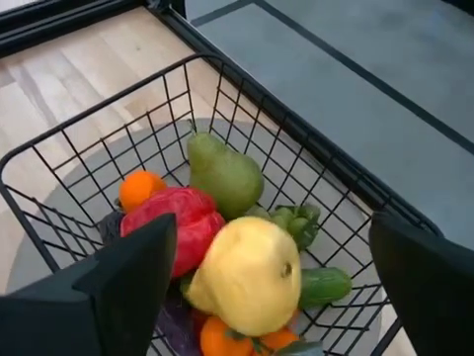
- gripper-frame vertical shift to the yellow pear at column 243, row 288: 89 mm down
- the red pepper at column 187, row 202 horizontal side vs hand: left
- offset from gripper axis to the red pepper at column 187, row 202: 55 mm left / 49 mm down
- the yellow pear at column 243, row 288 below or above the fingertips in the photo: below
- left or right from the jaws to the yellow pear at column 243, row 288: left
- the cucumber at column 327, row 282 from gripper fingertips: 205 mm
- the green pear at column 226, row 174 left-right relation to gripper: left
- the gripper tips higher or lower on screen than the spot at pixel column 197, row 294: higher
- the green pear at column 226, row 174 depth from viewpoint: 298 mm
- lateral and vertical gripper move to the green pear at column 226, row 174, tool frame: 27 mm left / 45 mm down
